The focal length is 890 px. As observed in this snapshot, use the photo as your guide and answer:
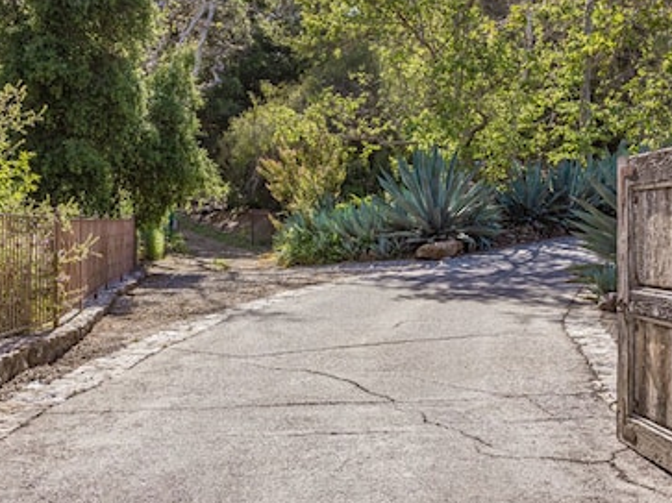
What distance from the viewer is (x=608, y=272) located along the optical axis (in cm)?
1091

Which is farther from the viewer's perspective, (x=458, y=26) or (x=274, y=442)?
(x=458, y=26)

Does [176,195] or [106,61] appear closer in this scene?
[106,61]

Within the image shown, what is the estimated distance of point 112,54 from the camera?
54.3ft

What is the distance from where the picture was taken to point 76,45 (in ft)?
52.4

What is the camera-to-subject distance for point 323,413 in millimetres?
6020

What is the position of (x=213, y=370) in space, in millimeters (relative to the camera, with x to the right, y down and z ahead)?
(-1031, 1002, 7572)

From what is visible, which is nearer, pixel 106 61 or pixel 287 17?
pixel 106 61

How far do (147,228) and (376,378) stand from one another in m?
15.0

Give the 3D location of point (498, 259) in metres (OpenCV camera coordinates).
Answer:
(2.78, 0.14, 15.35)

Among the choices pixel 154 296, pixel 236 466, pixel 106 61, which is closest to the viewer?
pixel 236 466

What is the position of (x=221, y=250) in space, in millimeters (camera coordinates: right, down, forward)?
(-3643, -36, 28284)

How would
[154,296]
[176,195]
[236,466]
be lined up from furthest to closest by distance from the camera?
[176,195] > [154,296] > [236,466]

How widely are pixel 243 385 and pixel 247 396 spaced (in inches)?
15.7

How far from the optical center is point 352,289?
1291cm

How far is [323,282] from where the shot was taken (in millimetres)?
14417

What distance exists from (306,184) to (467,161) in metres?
3.87

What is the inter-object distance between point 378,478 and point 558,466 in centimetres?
100

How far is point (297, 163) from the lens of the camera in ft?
75.1

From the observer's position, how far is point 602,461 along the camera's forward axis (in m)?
4.97

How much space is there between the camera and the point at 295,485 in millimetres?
4460

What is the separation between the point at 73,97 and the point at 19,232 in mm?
8393

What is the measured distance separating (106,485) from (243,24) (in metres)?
25.2
